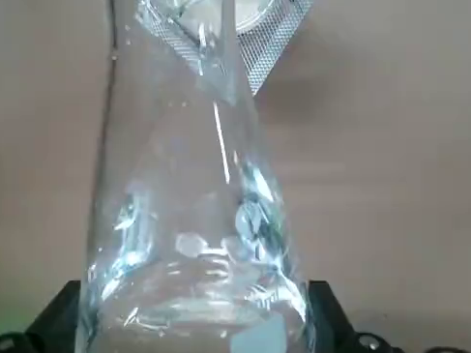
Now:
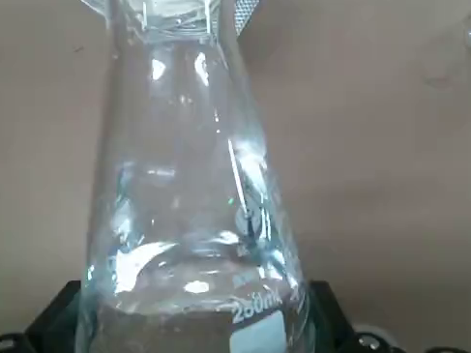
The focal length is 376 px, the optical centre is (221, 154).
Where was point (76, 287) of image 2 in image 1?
on the gripper
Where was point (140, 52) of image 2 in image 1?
[189, 84]
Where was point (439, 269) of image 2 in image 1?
out of view
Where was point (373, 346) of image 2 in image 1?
on the gripper
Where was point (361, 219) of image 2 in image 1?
[429, 293]
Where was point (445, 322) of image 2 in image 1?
out of view
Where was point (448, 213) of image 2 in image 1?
out of view
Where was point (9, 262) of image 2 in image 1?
hidden
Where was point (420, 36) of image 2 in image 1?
out of view
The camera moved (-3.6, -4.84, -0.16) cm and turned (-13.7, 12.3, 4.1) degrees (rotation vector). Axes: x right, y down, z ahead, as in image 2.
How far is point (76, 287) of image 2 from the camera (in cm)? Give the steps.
Same point in image 1: it moves with the camera, so can't triangulate
Estimated depth ≈ 13.9 cm
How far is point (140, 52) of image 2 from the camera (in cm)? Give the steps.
Same point in image 1: (189, 84)
Lens distortion: small
Corrected for the turn = (189, 84) rotated by (13.7, -12.3, -4.1) degrees = (89, -15)
Parallax in y = -15 − 52 = -67 px
Pixels from centre = -15 − 154 = -169 px
Depth = (focal length × move down − pixels from centre × move ahead) / parallax = (376 × (-4.84) − (-169) × (-0.16)) / (-67) = (-1819.84 − 27.04) / (-67) = -1846.88 / (-67) = 27.6 cm
